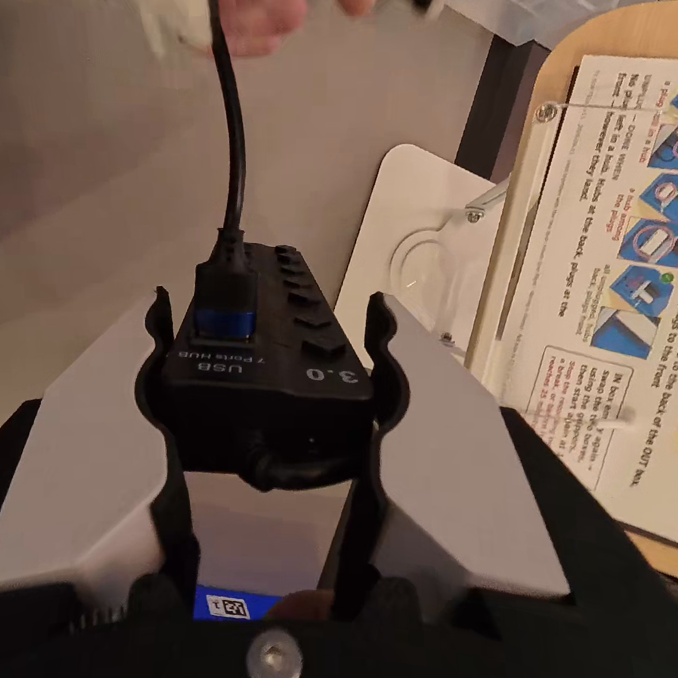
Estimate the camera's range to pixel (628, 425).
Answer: Depth: 12.3 inches.
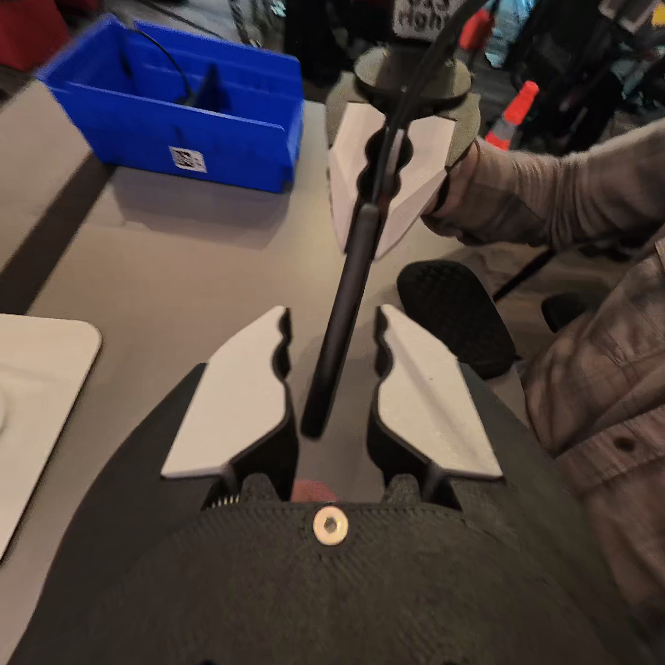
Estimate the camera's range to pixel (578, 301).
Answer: Depth: 16.2 inches.
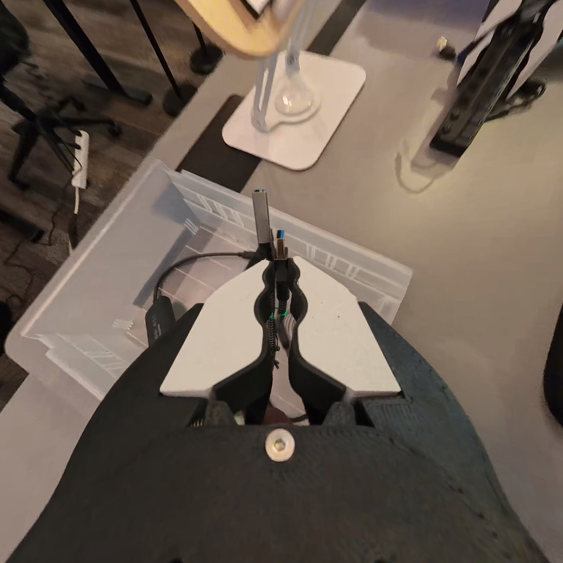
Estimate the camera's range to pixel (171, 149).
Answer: Depth: 15.5 inches.
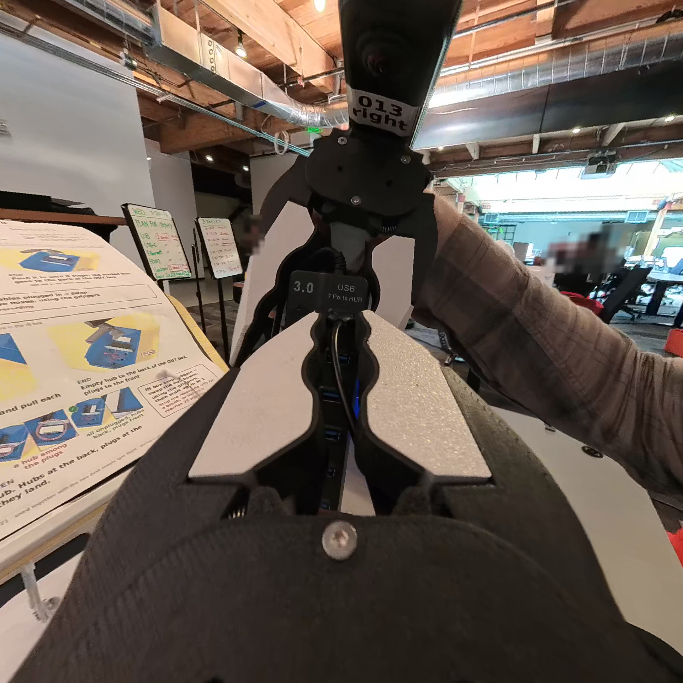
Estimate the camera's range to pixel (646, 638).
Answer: Depth: 11.4 inches.
